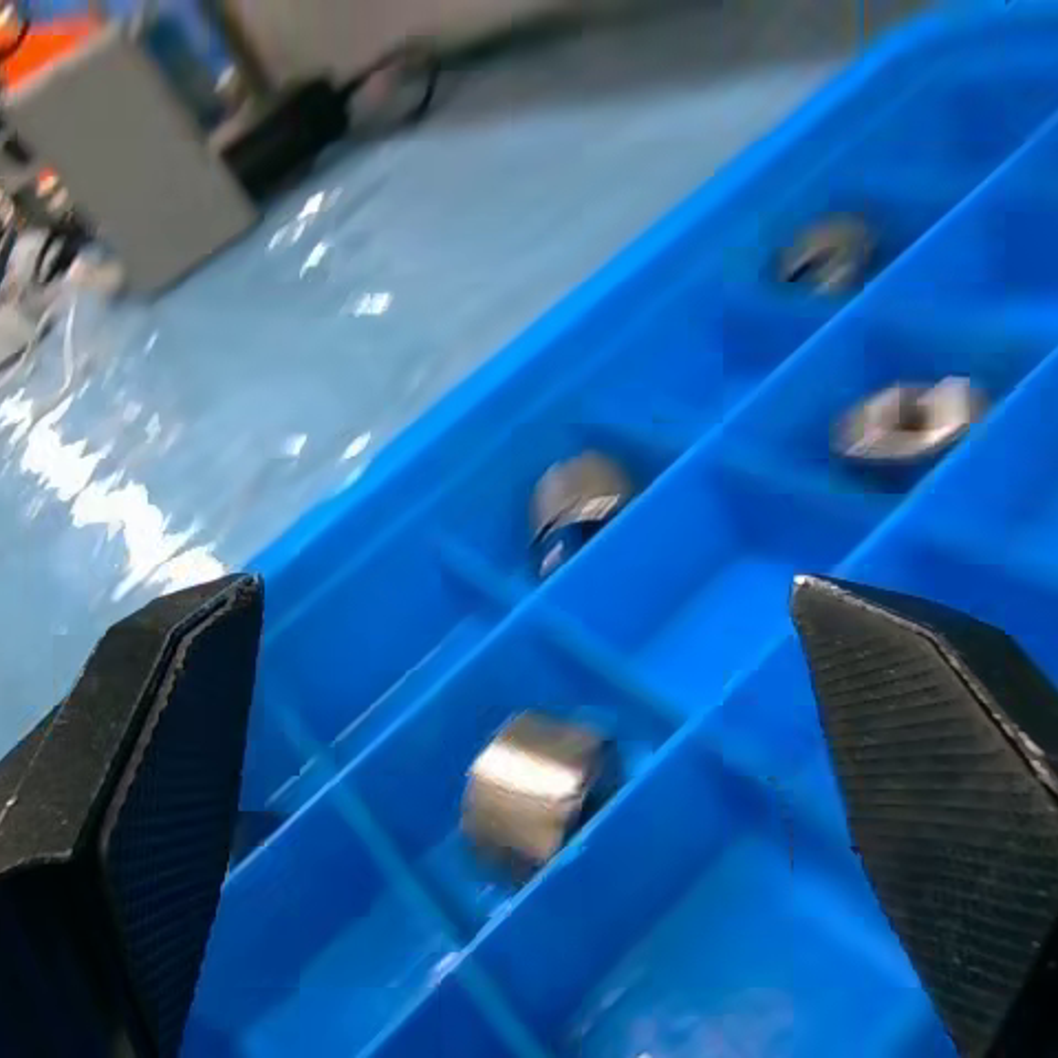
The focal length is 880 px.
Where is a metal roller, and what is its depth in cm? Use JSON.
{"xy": [541, 776], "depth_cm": 16.3}
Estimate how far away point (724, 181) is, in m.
0.232
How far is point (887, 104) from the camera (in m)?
0.241
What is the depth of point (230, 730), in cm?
8.6
